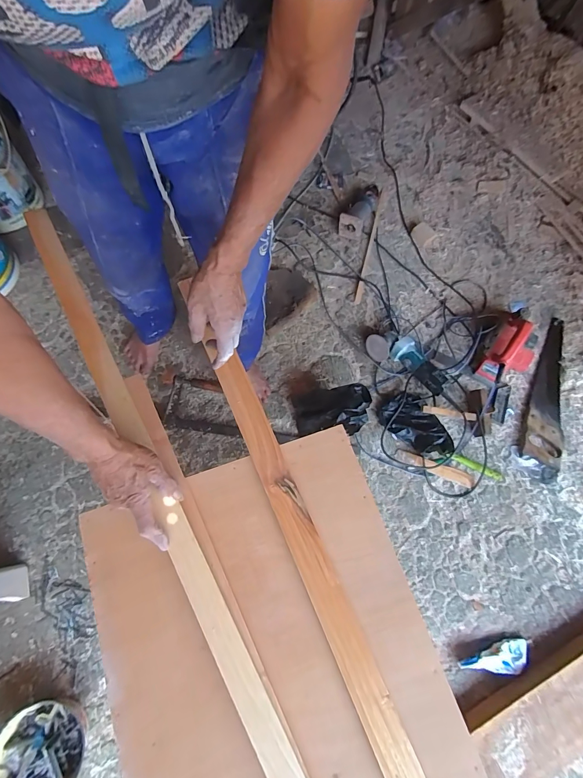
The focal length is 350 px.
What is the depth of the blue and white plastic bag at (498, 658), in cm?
88.8
